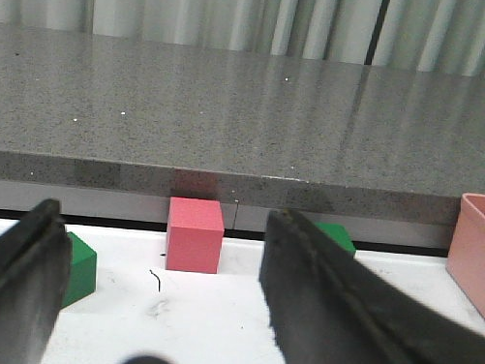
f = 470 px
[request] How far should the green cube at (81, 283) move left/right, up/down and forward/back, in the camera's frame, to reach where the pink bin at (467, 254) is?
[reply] 43.3 cm right / 0.9 cm up / 7.9 cm forward
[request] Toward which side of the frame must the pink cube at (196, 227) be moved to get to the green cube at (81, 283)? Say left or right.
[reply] Left
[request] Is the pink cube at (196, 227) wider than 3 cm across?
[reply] Yes
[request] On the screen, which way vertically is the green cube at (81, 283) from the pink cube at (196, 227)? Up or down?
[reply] Down
